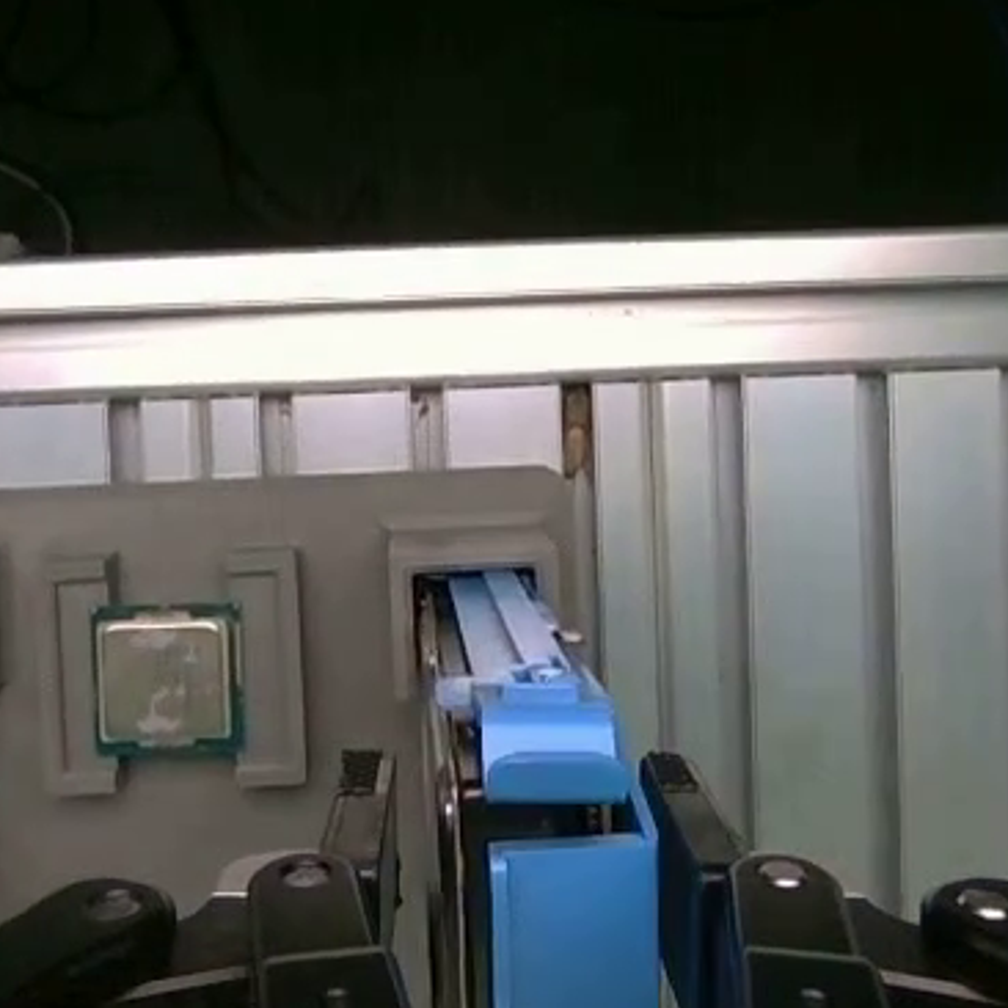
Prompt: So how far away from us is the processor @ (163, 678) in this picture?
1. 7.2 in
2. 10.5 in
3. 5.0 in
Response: 2. 10.5 in

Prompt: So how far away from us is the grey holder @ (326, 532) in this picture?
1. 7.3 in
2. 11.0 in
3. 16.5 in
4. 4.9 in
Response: 2. 11.0 in

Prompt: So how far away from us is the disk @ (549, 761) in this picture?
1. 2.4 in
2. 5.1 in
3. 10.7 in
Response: 2. 5.1 in

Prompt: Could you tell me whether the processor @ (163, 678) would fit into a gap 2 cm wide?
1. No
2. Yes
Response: 1. No

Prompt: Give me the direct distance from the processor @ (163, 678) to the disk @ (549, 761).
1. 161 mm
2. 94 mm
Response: 1. 161 mm

